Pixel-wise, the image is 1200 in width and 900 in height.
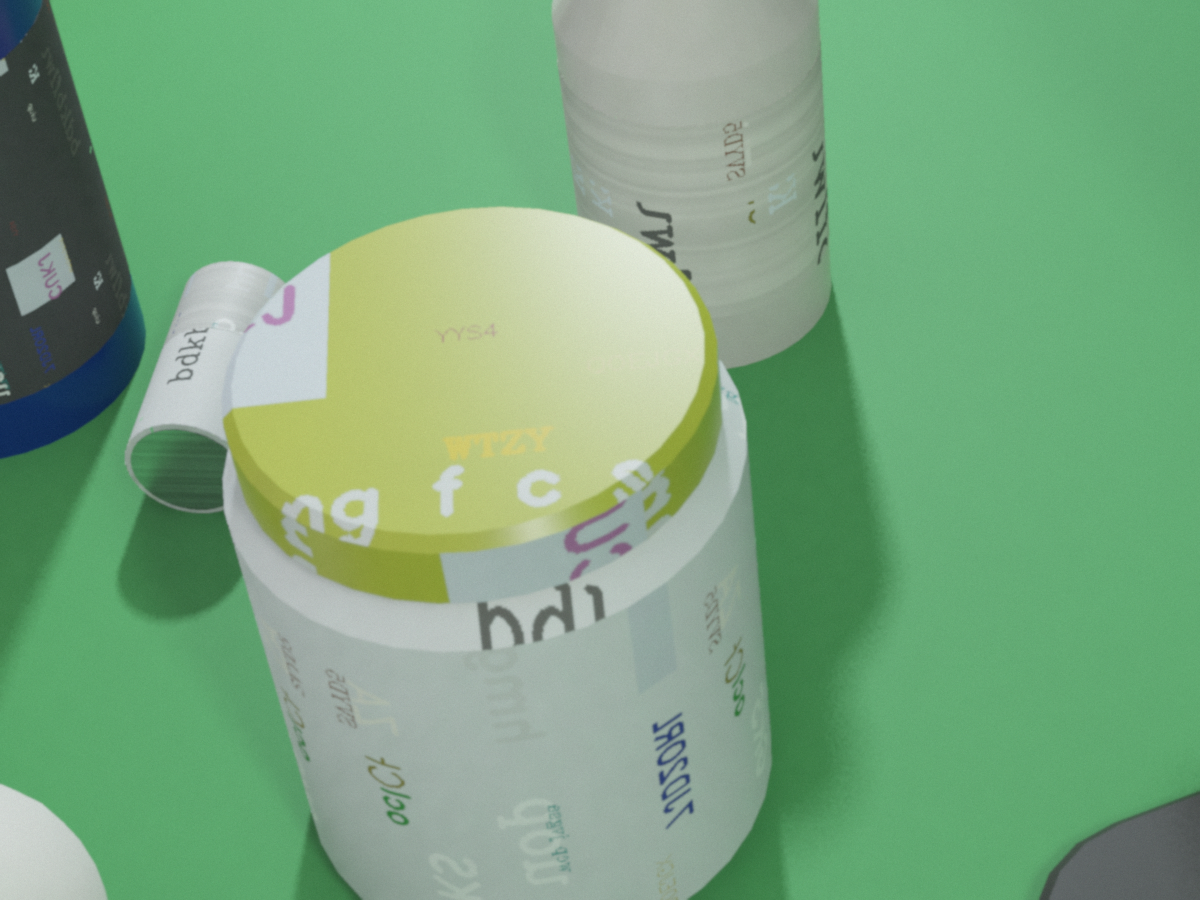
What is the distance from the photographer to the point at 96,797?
483 mm

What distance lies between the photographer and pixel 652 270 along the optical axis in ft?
1.354

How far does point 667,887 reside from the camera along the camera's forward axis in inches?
17.33

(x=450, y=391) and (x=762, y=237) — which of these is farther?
(x=762, y=237)

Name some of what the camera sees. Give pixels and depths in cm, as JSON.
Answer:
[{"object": "battery", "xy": [191, 388], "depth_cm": 52.2}]

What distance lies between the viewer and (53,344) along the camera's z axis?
53.8cm

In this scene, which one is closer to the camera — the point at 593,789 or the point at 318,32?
the point at 593,789

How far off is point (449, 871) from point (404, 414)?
0.271ft

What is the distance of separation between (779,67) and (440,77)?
0.151 m

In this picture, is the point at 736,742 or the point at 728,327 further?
the point at 728,327

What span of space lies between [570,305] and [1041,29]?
0.832ft

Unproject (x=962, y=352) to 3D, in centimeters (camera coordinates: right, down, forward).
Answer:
(7.7, -2.1, 54.5)

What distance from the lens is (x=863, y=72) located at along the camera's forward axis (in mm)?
617

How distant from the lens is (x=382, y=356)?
1.327ft

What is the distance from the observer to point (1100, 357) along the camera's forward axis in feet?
1.772

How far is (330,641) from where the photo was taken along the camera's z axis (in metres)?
0.395

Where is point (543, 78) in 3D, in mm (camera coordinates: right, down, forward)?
(-14, -91, 628)

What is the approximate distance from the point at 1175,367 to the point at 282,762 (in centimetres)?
20.1
